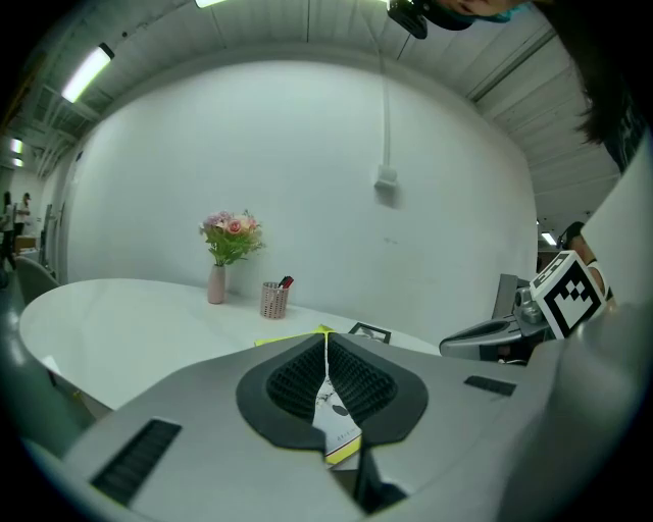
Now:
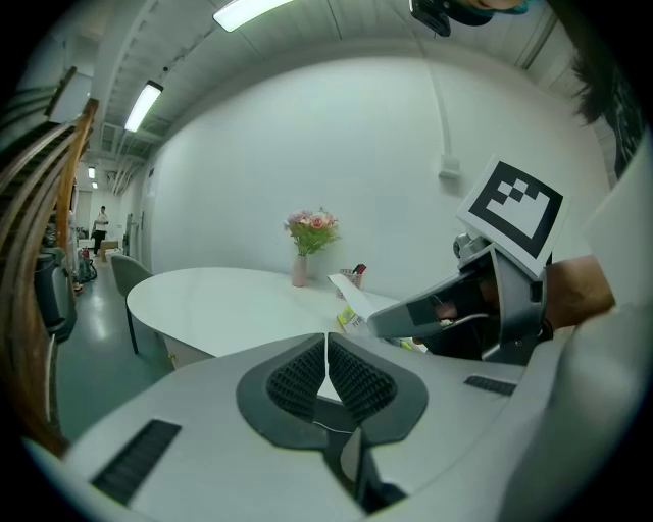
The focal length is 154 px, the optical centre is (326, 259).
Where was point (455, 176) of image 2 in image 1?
[391, 187]
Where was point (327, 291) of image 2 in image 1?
[248, 308]
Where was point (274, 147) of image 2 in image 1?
[206, 138]
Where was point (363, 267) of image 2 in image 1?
[290, 280]
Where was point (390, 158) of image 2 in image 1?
[327, 164]
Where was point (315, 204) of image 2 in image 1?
[241, 206]
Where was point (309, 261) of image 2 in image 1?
[228, 273]
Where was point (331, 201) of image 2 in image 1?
[258, 204]
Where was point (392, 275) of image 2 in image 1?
[323, 287]
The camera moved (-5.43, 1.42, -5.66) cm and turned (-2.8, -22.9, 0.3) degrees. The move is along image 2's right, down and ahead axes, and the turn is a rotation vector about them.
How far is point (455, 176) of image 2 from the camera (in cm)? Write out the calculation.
Same point in image 1: (391, 187)
Lens distortion: too large to triangulate
Estimated depth ≈ 49.3 cm
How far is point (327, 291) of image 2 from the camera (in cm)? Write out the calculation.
Same point in image 1: (248, 308)
Lens distortion: too large to triangulate
Estimated depth ≈ 61.1 cm
